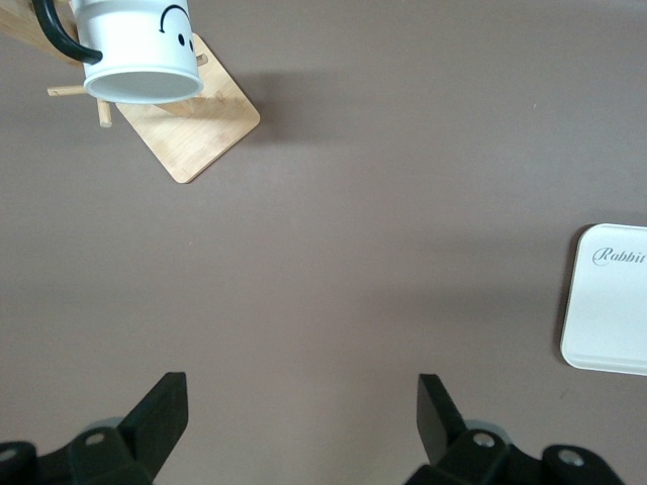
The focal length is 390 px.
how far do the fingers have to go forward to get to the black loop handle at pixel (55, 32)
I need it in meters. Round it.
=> It's 0.11 meters.
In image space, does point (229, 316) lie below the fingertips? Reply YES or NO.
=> NO.
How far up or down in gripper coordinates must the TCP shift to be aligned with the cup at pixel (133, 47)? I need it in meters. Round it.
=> The gripper's vertical error to the cup at pixel (133, 47), expressed in its own frame, is 0.20 meters up.
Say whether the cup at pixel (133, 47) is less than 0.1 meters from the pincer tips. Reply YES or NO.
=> NO
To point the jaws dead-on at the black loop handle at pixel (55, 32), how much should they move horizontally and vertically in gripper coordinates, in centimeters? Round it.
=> To center the black loop handle at pixel (55, 32) on the tool axis, the gripper moves 17 centimeters to the left and 20 centimeters up.
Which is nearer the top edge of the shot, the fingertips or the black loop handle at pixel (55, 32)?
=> The black loop handle at pixel (55, 32) is nearer the top of the shot than the fingertips.
